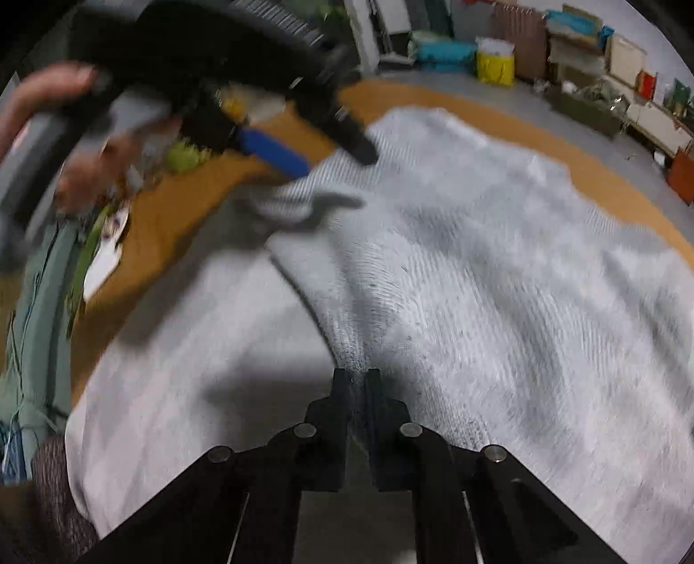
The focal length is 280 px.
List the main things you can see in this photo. I can see pale grey ribbed fabric on a wooden-coloured surface, black gripper jaws, a hand with a dark device, and assorted clutter in the background.
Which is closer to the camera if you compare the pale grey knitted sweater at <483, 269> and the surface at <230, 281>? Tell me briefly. the pale grey knitted sweater at <483, 269>
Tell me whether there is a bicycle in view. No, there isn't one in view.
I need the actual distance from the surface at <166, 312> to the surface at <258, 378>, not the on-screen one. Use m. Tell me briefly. ~0.110 meters
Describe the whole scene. A pale grey ribbed cloth or garment is spread over a wooden-coloured surface, with black gripper jaws reaching in from the bottom edge. At the upper left, a blurry hand is by a dark device with a blue part. Boxes, a yellow container and other clutter sit on the grey floor beyond.
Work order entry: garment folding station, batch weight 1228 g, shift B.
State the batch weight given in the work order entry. The batch weight is 1228 g.
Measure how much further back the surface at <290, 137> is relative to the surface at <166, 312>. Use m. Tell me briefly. by 0.121 meters
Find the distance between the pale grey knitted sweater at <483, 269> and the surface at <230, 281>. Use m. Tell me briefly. Best guess: 0.163 meters.
